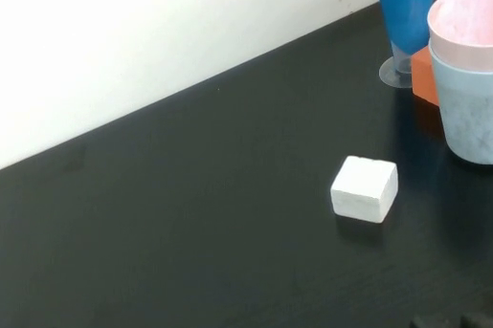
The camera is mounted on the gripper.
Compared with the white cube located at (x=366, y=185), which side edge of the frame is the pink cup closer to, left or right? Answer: Right
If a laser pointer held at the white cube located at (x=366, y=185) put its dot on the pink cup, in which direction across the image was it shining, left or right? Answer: Right
